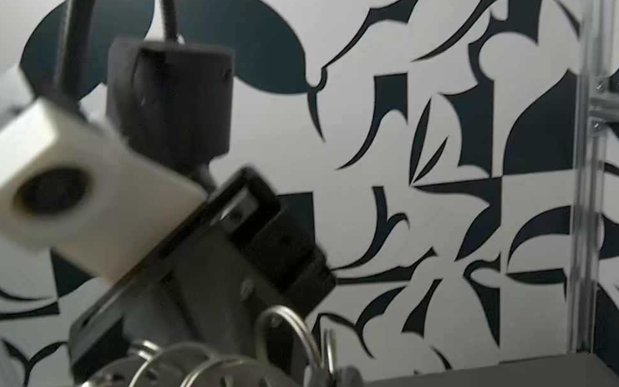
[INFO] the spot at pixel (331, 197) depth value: 73.1 cm
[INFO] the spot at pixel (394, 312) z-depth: 78.9 cm
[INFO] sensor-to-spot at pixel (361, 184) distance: 72.5 cm
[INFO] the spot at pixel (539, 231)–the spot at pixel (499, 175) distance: 12.7 cm
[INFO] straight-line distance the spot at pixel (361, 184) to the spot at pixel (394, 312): 23.2 cm
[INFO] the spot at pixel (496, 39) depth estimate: 66.0 cm
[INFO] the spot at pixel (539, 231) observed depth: 75.3 cm
